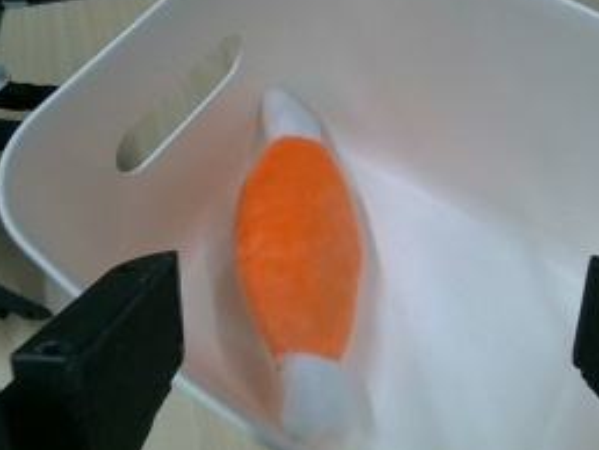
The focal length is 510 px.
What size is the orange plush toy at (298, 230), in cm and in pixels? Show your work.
True size ≈ 18.0 cm
Edge pixels: (298, 103), (298, 437)
Size in the image = 437 − 103 = 334 px
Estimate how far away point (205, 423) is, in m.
0.27
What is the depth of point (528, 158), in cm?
27.5
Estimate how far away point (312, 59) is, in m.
0.28
